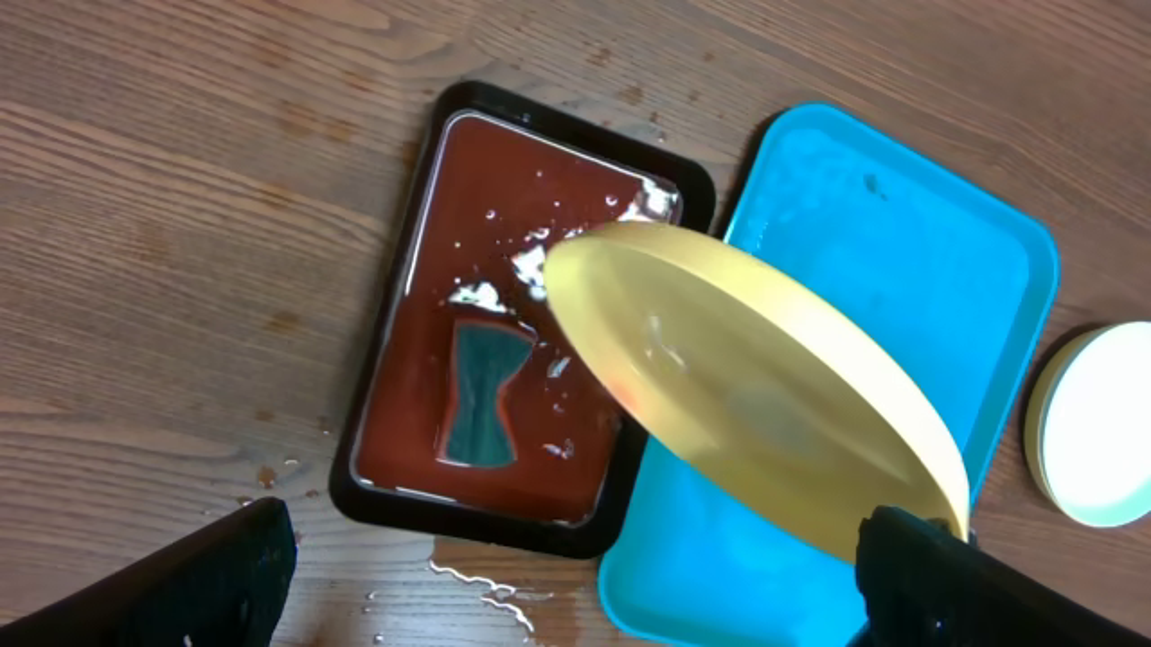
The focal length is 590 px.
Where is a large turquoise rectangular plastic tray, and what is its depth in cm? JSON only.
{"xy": [900, 252], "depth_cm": 46.3}
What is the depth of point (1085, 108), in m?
0.503
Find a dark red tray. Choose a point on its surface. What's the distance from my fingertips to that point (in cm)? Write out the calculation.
Where the fingertips would meet: at (572, 531), depth ≈ 9.5 cm
Dark red tray: at (405, 360), depth ≈ 37.5 cm
Ahead = object depth − fingertip depth = 37.5 − 9.5 = 28.0 cm
Right of the fingertips ≈ -11.0 cm
Down from the fingertips ≈ -1.1 cm
Distance = √(ahead² + right² + down²) = √(28.0² + (-11.0)² + (-1.1)²) = 30.1 cm
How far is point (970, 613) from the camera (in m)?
0.070
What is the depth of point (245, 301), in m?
0.353
